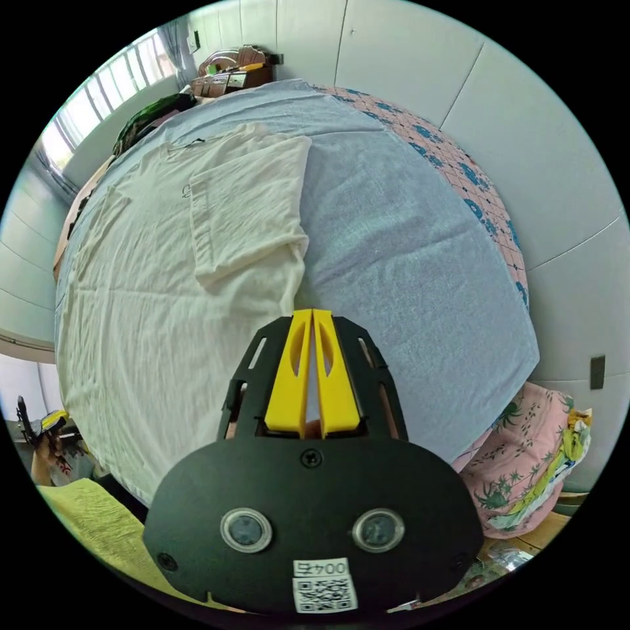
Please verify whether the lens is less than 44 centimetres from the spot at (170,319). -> Yes.
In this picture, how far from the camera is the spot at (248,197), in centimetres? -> 23.3 centimetres.
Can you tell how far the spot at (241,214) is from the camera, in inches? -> 9.0 inches.
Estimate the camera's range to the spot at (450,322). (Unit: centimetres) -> 21.5 centimetres.
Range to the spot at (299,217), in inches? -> 8.7 inches.
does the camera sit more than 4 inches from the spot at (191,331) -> Yes.
